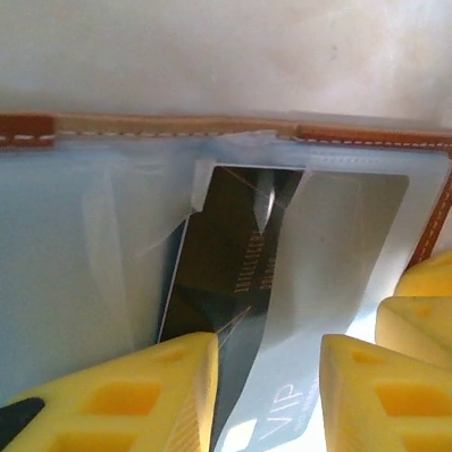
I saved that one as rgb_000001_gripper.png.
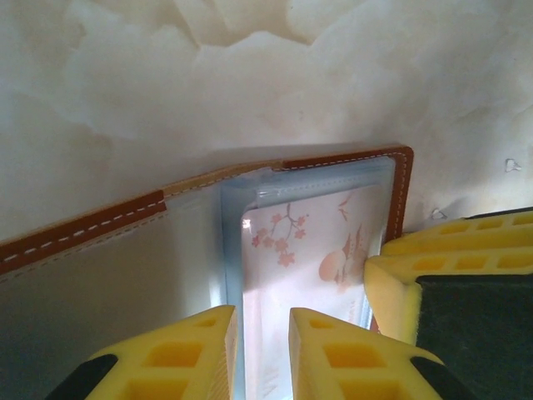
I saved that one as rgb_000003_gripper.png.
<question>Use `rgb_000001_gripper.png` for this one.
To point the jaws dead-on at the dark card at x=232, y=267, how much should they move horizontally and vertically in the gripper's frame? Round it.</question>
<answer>0.01m to the left / 0.02m up</answer>
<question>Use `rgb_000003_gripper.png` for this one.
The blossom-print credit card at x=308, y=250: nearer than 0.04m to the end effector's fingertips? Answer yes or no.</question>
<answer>Yes</answer>
